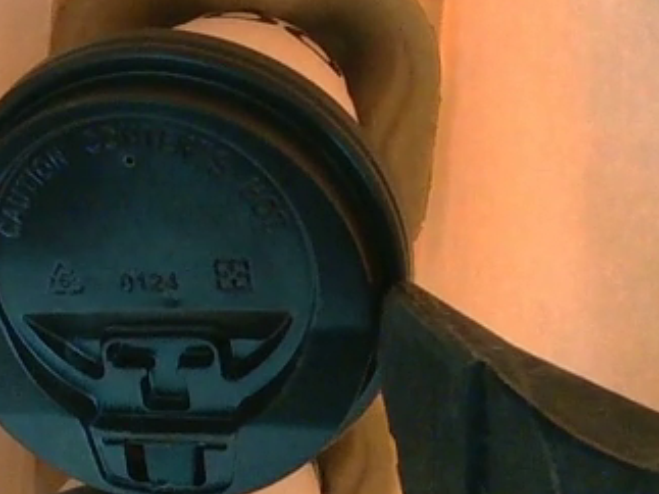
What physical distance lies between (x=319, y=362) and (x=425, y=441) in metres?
0.026

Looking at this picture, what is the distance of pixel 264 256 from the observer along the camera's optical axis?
0.454 ft

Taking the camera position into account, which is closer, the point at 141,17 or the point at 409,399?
the point at 409,399

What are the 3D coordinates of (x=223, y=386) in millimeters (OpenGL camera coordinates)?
(-18, -23, -144)

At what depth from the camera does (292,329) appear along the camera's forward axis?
14.2cm

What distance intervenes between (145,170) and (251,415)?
0.044 meters

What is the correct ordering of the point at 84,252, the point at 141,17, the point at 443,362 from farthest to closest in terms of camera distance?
the point at 141,17
the point at 84,252
the point at 443,362

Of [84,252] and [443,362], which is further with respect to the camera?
[84,252]

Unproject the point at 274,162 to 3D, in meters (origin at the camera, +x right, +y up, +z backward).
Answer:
(-0.009, 0.013, -0.133)

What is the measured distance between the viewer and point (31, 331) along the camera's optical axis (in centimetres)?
14.1

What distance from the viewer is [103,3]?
189mm

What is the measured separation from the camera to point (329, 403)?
0.146 m

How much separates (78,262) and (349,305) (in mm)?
44

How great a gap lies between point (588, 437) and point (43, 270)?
88 mm

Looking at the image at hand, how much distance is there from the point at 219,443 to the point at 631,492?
88 mm

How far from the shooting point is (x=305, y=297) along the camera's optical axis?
0.462 ft

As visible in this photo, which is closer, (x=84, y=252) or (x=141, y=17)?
(x=84, y=252)

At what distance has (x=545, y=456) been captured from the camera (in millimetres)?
85

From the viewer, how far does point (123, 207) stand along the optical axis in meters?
0.135

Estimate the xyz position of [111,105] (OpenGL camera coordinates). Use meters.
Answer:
(-0.033, 0.022, -0.129)

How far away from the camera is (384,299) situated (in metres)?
0.143

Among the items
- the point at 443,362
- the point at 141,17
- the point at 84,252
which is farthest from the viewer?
the point at 141,17
